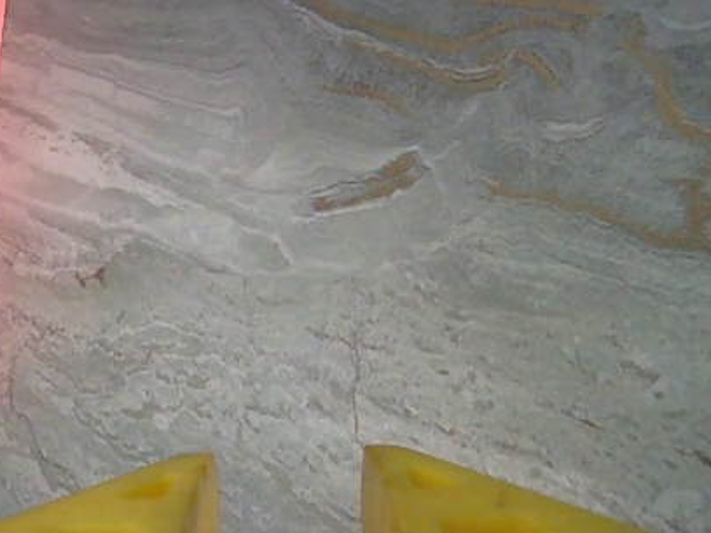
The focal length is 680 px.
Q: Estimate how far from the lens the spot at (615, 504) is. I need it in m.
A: 0.115 m
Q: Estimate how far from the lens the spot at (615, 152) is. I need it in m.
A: 0.106 m
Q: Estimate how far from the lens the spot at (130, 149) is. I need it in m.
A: 0.154 m
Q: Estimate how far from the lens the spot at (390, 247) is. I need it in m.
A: 0.126 m
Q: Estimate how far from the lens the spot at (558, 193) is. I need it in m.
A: 0.111 m
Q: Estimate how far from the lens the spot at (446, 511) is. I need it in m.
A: 0.075 m
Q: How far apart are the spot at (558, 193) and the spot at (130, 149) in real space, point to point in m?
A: 0.096 m
